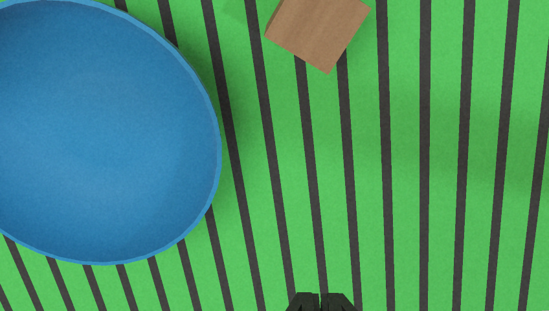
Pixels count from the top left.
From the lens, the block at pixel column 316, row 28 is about 26 centimeters away.
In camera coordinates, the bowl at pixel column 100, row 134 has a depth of 33 centimeters.
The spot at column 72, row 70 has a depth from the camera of 31 centimeters.
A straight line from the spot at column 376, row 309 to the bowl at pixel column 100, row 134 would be 27 centimeters long.
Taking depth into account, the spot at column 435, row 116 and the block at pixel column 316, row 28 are 12 centimeters apart.
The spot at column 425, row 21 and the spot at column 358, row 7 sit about 7 centimeters from each other.
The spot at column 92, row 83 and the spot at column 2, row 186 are 10 centimeters apart.
